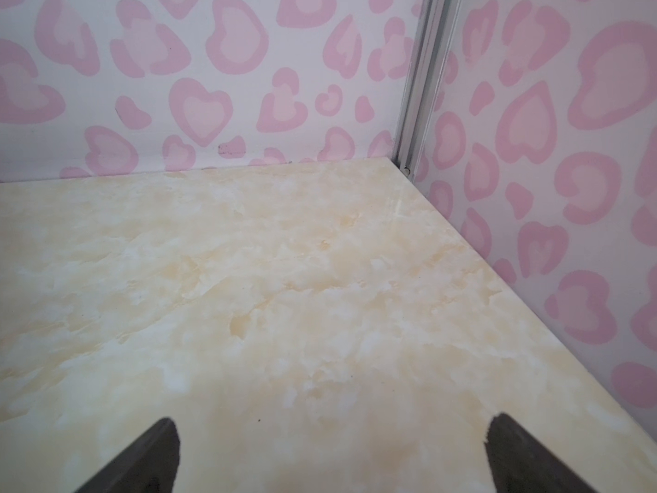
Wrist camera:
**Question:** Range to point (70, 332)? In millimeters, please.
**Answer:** 215 millimeters

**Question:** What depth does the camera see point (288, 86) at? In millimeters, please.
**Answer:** 411 millimeters

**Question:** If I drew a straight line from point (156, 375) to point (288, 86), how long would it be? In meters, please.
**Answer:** 0.350 meters

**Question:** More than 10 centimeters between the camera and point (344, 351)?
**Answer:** yes

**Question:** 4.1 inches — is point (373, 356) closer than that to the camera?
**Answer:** no

